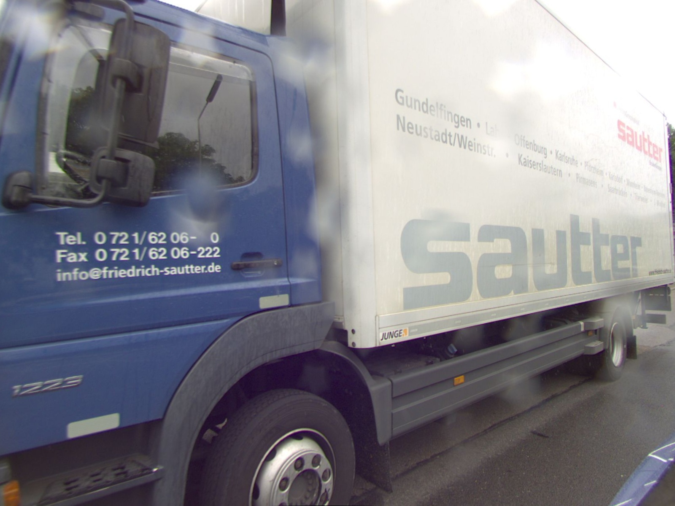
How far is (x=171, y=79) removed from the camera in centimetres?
152

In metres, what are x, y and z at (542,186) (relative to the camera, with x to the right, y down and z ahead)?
(1.76, -0.55, 3.64)

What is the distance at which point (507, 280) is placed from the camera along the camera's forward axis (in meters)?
3.17

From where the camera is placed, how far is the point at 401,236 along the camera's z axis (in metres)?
2.41

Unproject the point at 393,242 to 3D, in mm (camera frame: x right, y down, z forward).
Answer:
(309, -58, 2312)

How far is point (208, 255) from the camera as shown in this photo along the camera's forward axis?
178 centimetres

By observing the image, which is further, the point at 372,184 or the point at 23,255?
the point at 372,184

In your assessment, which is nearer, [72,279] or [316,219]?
[72,279]

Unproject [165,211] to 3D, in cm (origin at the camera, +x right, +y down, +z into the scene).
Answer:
(-68, -16, 164)

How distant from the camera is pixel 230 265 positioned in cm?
173

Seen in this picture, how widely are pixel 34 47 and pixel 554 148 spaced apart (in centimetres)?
389

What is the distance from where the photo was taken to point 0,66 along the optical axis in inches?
54.2

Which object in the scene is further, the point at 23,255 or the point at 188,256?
the point at 188,256

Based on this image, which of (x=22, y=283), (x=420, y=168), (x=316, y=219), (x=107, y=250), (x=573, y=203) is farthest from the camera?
(x=573, y=203)

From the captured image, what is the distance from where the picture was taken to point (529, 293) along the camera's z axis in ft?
11.3

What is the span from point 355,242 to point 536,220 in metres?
2.06

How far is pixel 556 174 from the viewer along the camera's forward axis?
152 inches

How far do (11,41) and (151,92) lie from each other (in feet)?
1.68

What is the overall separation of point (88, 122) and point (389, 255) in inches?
104

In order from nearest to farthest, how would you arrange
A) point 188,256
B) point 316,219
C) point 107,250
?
1. point 107,250
2. point 188,256
3. point 316,219

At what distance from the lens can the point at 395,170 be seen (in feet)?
7.94

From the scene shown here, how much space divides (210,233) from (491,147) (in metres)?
2.21

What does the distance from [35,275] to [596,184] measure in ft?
16.4
